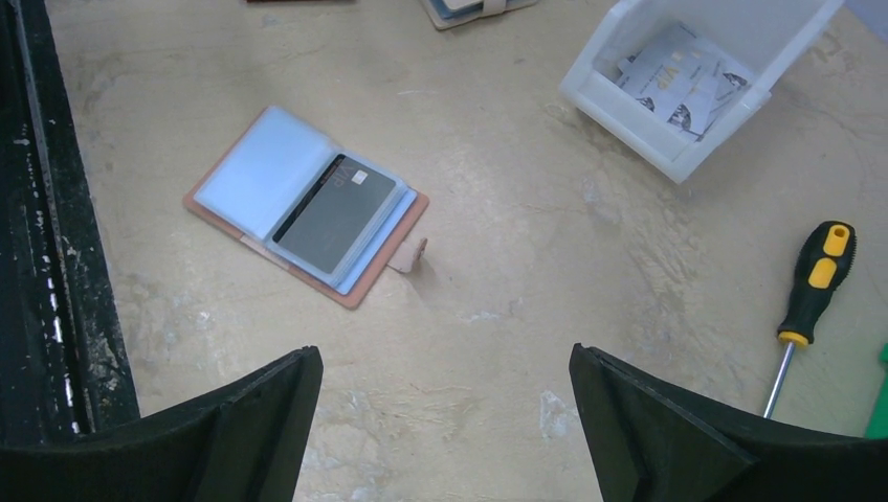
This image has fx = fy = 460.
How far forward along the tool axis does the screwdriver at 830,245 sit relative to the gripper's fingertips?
roughly 155 mm
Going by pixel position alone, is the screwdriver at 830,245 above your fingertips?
yes
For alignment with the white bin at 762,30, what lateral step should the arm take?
266 mm right
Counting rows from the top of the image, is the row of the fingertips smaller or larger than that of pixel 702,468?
smaller
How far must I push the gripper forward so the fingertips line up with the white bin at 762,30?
roughly 317 mm
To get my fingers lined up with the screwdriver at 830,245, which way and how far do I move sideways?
275 mm right
